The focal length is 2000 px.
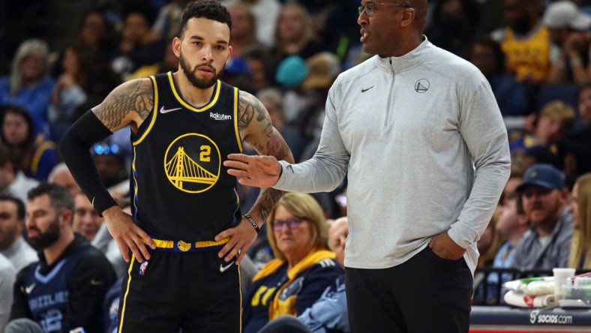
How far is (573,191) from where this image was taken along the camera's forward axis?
13273 mm

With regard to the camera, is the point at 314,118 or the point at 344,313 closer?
the point at 344,313

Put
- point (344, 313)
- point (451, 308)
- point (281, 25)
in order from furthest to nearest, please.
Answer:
1. point (281, 25)
2. point (344, 313)
3. point (451, 308)

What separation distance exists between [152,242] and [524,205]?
631cm

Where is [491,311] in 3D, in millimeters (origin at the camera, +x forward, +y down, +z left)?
(9898, 720, -973)

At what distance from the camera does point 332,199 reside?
706 inches

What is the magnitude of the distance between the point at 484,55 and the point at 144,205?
1115 centimetres

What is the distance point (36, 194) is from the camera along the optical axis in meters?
14.3

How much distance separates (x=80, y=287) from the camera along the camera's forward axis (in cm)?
1333

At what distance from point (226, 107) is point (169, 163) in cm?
44

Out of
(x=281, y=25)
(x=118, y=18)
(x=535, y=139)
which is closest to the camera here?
(x=535, y=139)

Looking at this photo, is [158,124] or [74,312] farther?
[74,312]

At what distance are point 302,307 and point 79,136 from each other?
3739 mm

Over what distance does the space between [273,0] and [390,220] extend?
16.4m

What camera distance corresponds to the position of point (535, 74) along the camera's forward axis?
20000 millimetres

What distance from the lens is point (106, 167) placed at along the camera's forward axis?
1933cm

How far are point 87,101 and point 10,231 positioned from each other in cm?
613

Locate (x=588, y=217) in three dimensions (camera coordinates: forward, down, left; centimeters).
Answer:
(1248, 32, -183)

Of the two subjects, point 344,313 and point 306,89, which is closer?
point 344,313

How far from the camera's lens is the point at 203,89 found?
28.5 feet

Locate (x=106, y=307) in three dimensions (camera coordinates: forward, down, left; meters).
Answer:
(13.11, 0.93, 1.24)

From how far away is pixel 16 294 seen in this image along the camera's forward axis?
13.9m

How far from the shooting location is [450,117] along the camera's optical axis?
311 inches
